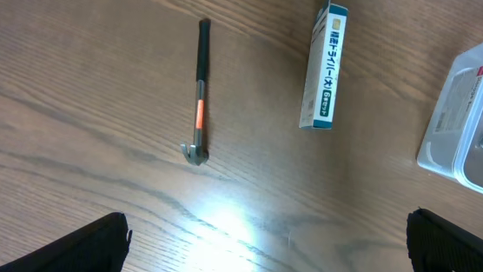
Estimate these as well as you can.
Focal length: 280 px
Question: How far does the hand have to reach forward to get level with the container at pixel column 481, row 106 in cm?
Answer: 19.2

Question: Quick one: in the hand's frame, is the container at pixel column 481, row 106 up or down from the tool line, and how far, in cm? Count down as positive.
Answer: 3.7

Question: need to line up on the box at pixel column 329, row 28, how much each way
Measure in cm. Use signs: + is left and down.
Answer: [-6.5, -3.1]

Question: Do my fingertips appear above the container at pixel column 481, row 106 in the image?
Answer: no

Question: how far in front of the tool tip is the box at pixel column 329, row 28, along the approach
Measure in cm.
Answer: 24.3

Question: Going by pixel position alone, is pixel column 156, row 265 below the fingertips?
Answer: yes

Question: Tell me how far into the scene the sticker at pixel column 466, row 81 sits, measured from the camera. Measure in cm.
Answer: 32.8

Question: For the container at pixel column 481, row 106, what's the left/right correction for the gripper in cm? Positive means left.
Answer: -21.6

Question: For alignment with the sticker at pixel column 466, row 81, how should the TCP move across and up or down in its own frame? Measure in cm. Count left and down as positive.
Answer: [-23.3, 2.8]

